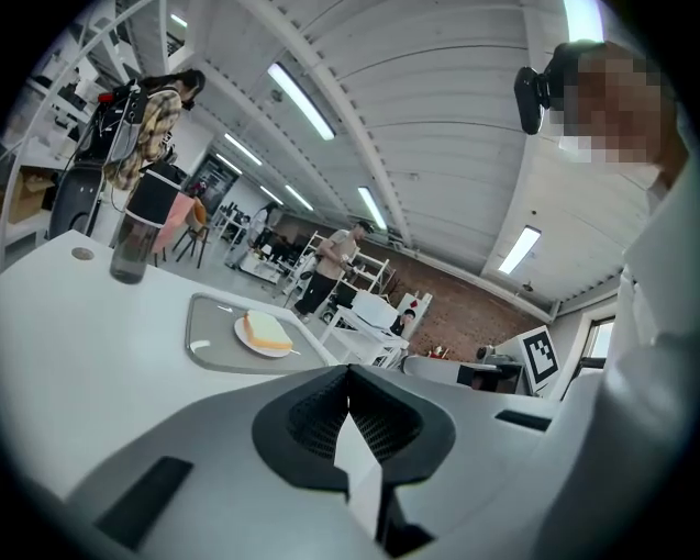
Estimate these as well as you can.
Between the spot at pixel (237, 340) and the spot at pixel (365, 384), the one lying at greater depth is the spot at pixel (237, 340).
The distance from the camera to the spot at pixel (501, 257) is 2.30 m.
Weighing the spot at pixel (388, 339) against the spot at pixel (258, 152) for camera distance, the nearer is the spot at pixel (388, 339).
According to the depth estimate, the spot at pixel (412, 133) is 1.56 m from the camera.
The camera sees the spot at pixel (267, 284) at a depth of 3.54 m.
